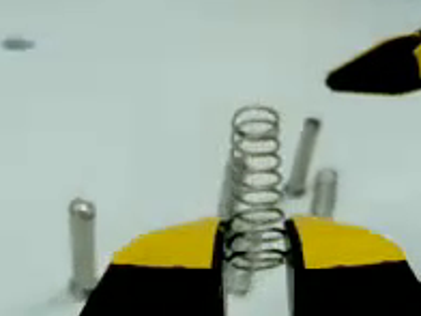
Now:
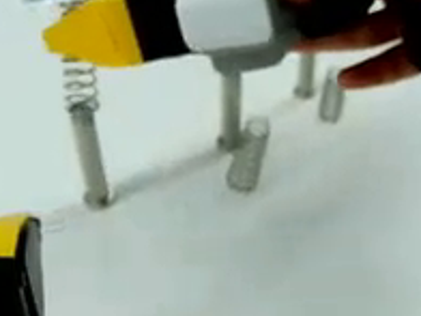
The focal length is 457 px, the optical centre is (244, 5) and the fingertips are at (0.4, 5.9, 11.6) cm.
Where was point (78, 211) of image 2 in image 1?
[61, 300]
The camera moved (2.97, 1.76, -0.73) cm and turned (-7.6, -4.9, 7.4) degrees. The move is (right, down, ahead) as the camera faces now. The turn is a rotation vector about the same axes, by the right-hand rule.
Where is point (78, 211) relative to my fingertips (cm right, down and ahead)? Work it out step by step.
Match in image 1: (61, 300)
Lens distortion: too large to triangulate
Depth ~ 20.7 cm
Right of the camera ~ -8.5 cm
Down from the camera ~ 10.6 cm
From the fingertips = (right, down, depth) - fingertips = (-8.5, 10.6, 20.7) - (0.4, 5.9, 11.6) = (-8.9, 4.7, 9.1) cm
Would the fingertips close on that exact spot? no
